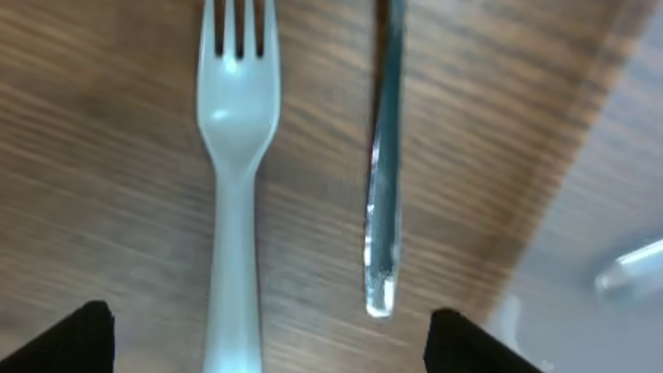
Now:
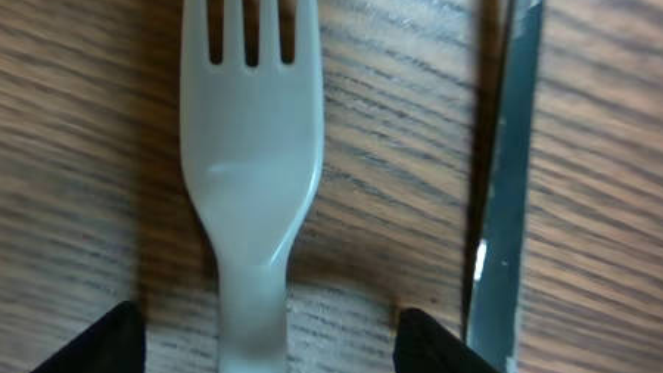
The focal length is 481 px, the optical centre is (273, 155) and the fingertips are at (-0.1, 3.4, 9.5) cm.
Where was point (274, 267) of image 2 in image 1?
[247, 178]
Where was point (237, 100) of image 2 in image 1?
[230, 76]
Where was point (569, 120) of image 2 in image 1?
[427, 97]
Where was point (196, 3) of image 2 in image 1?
[209, 23]
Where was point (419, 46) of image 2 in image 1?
[339, 50]
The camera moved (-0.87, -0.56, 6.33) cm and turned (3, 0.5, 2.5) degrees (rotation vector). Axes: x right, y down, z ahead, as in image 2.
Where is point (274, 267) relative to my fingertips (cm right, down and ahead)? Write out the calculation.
In image 1: (247, 178)
Lens distortion: small
Corrected for the turn = (247, 178) rotated by (-3, -0.5, -2.5) degrees = (244, 205)
Parallax in y = 205 − 267 = -62 px
Pixels from centre = 205 − 155 = 50 px
Depth = (focal length × move down − pixels from centre × move ahead) / parallax = (481 × (-0.56) − 50 × 6.33) / (-62) = (-269.36 − 316.5) / (-62) = -585.86 / (-62) = 9.4 cm
Right of the camera = (x − centre x) × depth / focal length = (274 − 273) × 9.4 / 481 = 0.0 cm
Down from the camera = (y − centre y) × depth / focal length = (267 − 155) × 9.4 / 481 = 2.2 cm
From the fingertips = (right, down, depth) − fingertips = (0.0, 2.2, 9.4) − (-0.1, 3.4, 9.5) = (0.1, -1.2, -0.1) cm
Is that point where the fingertips would close? maybe
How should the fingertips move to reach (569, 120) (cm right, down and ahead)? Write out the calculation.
In image 1: (427, 97)
Lens distortion: small
Corrected for the turn = (427, 97) rotated by (-3, -0.5, -2.5) degrees = (419, 116)
Parallax in x = 419 − 569 = -150 px
Pixels from centre = 419 − 273 = 146 px
Depth = (focal length × move right − pixels from centre × move ahead) / parallax = (481 × (-0.87) − 146 × 6.33) / (-150) = (-418.47 − 924.18) / (-150) = -1342.65 / (-150) = 9.0 cm
Right of the camera = (x − centre x) × depth / focal length = (569 − 273) × 9.0 / 481 = 5.5 cm
Down from the camera = (y − centre y) × depth / focal length = (120 − 155) × 9.0 / 481 = -0.7 cm
From the fingertips = (right, down, depth) − fingertips = (5.5, -0.7, 9.0) − (-0.1, 3.4, 9.5) = (5.6, -4.1, -0.5) cm
Is that point where the fingertips would close? no
